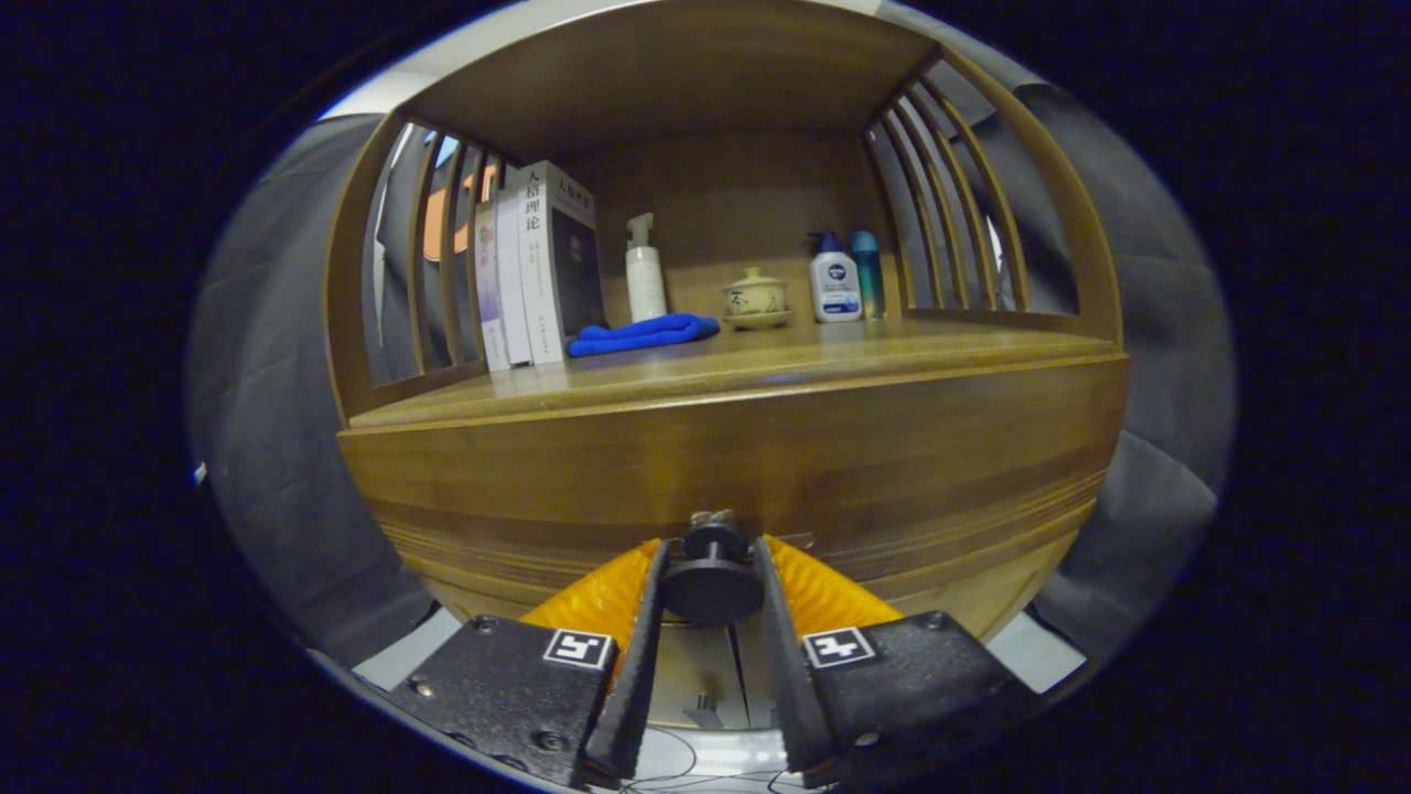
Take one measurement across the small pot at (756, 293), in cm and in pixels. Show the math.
Physical size ≈ 6.9 cm
Opposite edges: (723, 292), (785, 288)
Apparent size = √((785 − 723)² + (292 − 288)²) = 62 px
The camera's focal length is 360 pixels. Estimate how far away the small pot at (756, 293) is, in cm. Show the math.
Depth = focal length × physical size ÷ apparent size = 360 × 6.9 ÷ 62 = 40.1 cm
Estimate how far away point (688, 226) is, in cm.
41.7
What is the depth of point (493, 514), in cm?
14.5
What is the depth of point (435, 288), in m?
0.25
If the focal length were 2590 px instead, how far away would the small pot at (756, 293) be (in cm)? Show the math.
Depth = focal length × physical size ÷ apparent size = 2590 × 6.9 ÷ 62 = 288.2 cm
